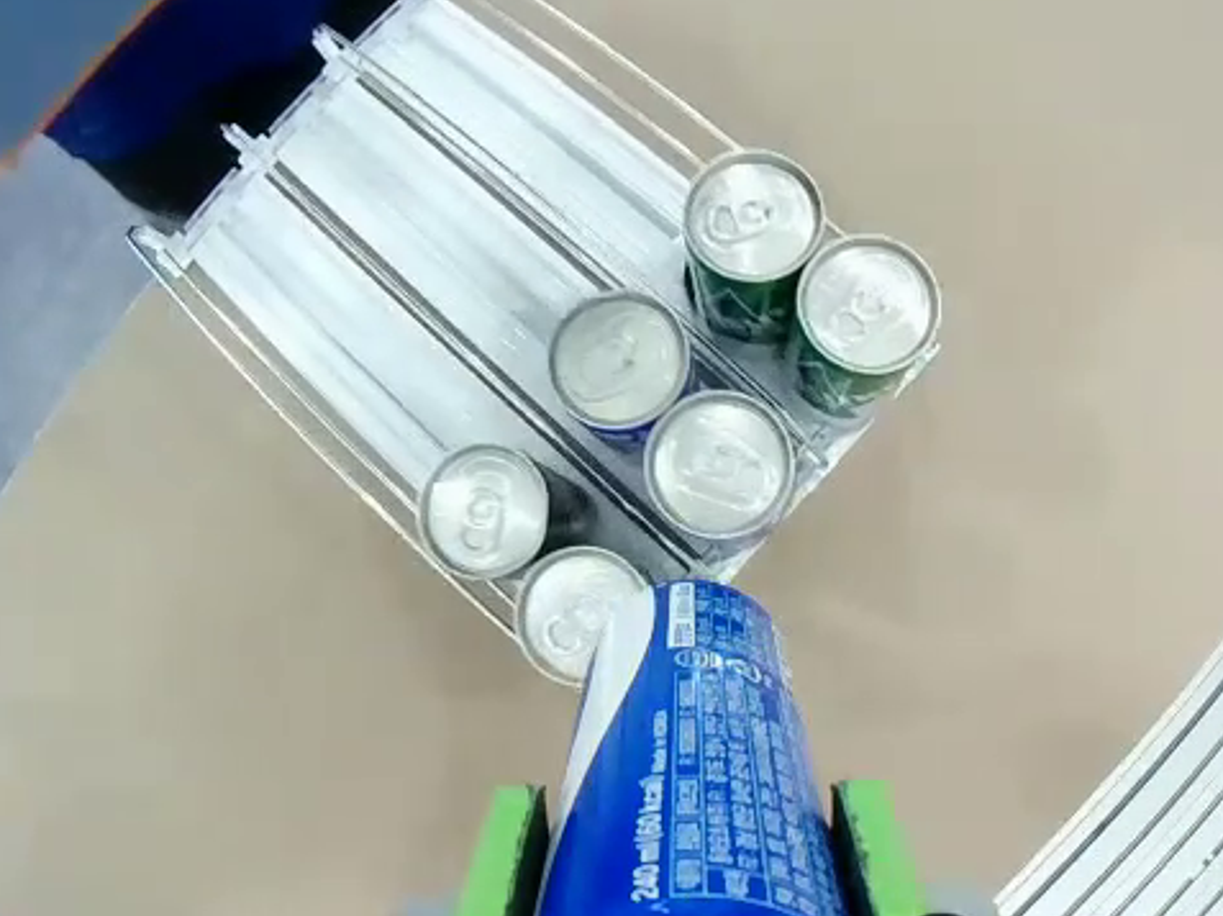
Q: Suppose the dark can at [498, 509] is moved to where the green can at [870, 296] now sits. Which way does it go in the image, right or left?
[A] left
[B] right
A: [B] right
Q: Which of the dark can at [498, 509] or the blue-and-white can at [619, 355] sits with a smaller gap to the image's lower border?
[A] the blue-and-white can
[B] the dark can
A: [B] the dark can
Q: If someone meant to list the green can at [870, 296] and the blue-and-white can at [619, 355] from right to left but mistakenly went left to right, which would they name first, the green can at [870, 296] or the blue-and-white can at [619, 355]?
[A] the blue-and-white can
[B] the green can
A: [A] the blue-and-white can
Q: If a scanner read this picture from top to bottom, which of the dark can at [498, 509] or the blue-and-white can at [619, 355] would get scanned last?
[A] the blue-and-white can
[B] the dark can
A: [B] the dark can
